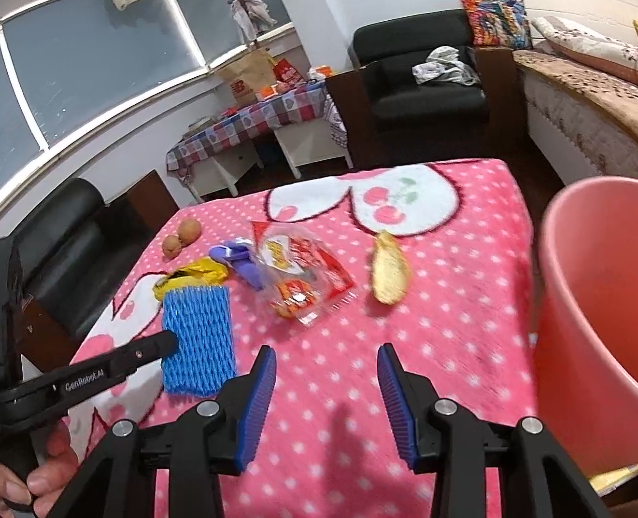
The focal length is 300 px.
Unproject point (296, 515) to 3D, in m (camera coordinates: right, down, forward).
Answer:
(-0.013, 0.130, 0.110)

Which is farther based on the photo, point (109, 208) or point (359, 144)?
point (359, 144)

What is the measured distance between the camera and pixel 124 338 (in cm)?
29.9

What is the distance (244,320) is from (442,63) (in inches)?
61.87

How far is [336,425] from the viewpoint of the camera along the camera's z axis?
0.148 meters

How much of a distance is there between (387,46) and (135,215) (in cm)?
161.7

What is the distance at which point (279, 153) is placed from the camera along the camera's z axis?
7.116 feet

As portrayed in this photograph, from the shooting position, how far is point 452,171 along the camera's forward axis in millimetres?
280

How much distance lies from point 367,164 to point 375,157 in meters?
0.064

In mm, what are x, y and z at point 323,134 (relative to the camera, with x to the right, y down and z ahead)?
(20, -683, 1531)

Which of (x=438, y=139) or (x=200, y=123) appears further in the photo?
(x=200, y=123)

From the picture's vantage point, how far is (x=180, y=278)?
0.967ft

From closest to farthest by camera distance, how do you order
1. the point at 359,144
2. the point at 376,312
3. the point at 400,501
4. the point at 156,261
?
the point at 400,501 < the point at 376,312 < the point at 156,261 < the point at 359,144

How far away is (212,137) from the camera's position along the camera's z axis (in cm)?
169.4

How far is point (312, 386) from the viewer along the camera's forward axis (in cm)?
17.5

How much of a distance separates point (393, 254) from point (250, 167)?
2.152 meters

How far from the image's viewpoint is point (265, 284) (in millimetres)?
209

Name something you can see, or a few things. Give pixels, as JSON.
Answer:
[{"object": "net", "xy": [198, 332]}, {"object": "pink bin", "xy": [630, 317]}]
